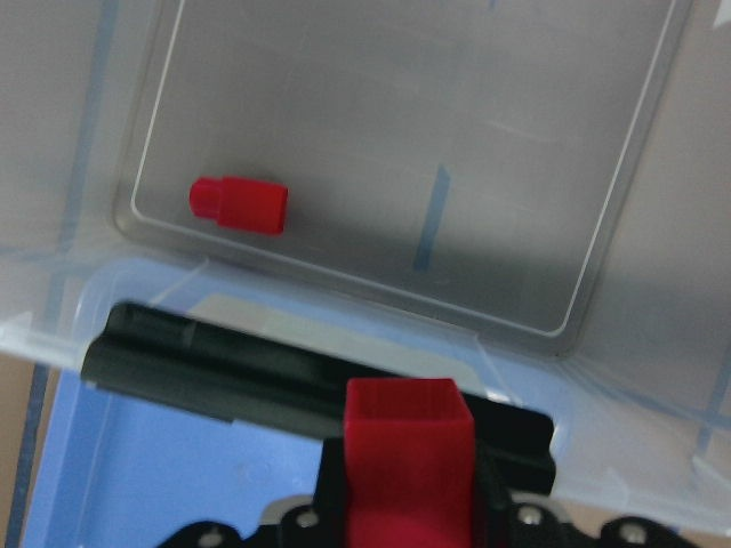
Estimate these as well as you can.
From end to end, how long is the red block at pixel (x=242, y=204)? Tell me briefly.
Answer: Around 5.9 cm long.
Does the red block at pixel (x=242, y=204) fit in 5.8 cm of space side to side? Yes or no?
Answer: yes
